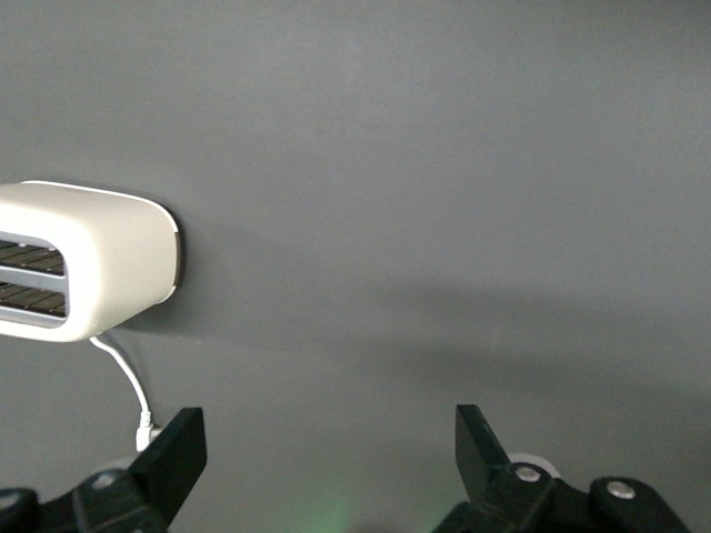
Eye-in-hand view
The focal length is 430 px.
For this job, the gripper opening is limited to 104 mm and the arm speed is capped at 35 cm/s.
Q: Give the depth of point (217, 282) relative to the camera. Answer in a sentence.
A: Its depth is about 55.0 cm.
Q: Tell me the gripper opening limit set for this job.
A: The gripper opening is limited to 104 mm.
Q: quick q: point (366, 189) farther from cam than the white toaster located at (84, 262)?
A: yes
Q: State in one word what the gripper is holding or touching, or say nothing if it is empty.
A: Nothing
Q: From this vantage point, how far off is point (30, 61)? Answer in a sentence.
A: I'd estimate 50.8 cm.
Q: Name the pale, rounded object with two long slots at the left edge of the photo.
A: A toaster
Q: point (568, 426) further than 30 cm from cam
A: yes
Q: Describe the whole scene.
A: A plain grey surface fills most of the view, with a cream-white two-slot toaster partly cut off at the left and a white cord running from it. Two black gripper fingers reach in from the bottom corners with an empty gap between them. Soft shadows and a faint green glow show on the surface.
